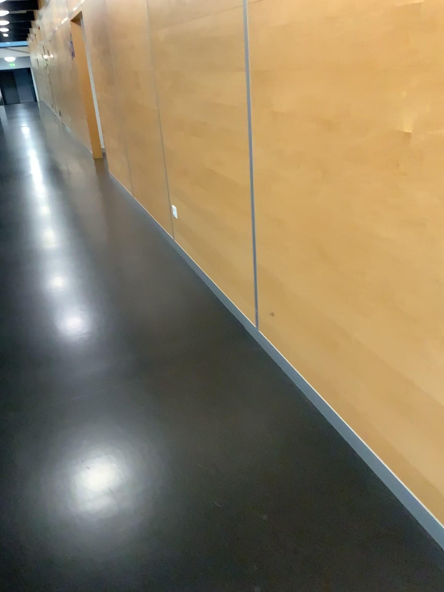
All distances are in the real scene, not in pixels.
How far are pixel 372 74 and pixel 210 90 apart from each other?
4.41ft

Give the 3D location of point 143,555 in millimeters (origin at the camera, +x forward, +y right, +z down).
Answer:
(1527, -242, 827)

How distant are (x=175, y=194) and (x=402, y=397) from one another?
98.4 inches

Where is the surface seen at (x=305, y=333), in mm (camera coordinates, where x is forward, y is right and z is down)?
(2074, 356, 184)

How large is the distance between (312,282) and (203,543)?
1.00 meters

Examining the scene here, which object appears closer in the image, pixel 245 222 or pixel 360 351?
pixel 360 351

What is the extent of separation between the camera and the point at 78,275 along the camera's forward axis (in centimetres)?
363

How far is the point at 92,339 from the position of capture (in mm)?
2746

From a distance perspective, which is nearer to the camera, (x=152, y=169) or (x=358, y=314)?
(x=358, y=314)

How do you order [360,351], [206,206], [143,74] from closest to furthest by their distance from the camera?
[360,351] → [206,206] → [143,74]

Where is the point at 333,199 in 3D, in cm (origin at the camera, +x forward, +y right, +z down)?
(166, 38, -31)

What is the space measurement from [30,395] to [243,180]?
56.5 inches

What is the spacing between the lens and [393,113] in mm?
1294

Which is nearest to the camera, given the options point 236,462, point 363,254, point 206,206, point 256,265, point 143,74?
point 363,254

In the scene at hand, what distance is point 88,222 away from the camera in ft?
16.0

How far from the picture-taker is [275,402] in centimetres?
216

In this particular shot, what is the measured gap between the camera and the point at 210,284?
3.28 meters

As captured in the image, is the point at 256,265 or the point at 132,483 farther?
the point at 256,265

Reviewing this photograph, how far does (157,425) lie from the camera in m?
2.07

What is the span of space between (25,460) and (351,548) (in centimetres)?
125

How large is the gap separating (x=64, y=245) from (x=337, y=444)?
3151 mm

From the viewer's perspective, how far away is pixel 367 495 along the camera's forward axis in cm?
168

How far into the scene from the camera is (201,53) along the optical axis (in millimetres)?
2541
